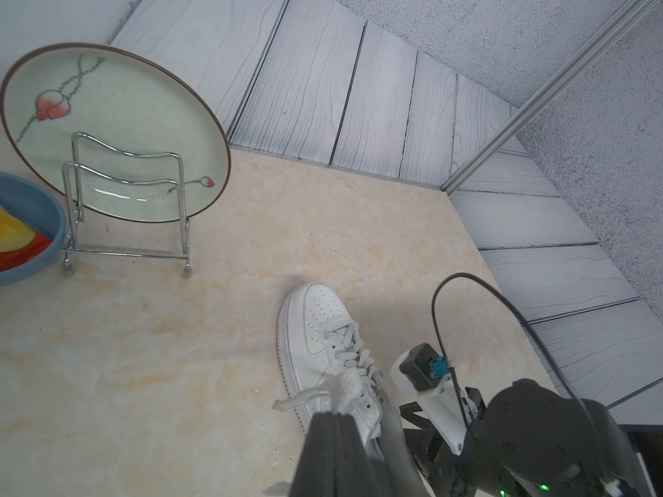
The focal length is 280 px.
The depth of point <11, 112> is 20.6cm.
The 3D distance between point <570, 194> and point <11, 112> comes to 93.8cm.
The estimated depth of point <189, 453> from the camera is 26.2cm.
